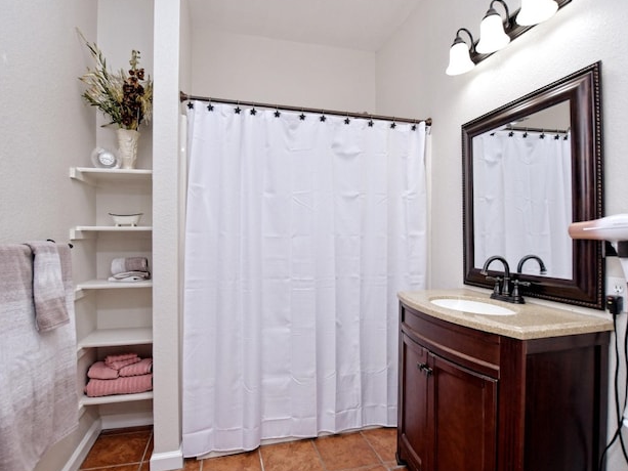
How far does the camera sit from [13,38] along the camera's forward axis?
4.04ft

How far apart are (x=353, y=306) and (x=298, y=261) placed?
0.48 meters

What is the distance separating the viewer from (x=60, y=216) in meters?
1.62

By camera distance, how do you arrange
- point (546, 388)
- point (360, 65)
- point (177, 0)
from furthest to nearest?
1. point (360, 65)
2. point (177, 0)
3. point (546, 388)

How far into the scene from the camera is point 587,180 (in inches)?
50.7

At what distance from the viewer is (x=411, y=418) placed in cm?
163

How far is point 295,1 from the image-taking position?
7.72 ft

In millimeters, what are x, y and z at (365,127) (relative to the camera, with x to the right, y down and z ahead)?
(340, -719, 2140)

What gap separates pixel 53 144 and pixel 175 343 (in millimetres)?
1181

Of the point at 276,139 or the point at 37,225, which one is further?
the point at 276,139

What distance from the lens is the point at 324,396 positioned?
2.05m

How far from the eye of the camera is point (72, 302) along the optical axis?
4.70 feet

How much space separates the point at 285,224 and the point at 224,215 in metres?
0.37

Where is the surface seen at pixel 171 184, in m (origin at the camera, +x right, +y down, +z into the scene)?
(-0.80, -0.28, 1.78)

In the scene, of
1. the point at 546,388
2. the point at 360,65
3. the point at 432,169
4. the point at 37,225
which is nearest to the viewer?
the point at 546,388

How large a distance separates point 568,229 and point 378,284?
1091mm

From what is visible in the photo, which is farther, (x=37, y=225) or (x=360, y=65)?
(x=360, y=65)

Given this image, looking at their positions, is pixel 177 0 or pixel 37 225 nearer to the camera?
pixel 37 225

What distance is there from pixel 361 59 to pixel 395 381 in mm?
2780

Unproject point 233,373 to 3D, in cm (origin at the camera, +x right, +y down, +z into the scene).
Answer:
(-49, 83, 190)

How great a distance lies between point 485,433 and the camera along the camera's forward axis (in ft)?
3.85

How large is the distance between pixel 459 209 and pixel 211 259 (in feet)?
5.12

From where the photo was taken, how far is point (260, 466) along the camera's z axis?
70.7 inches
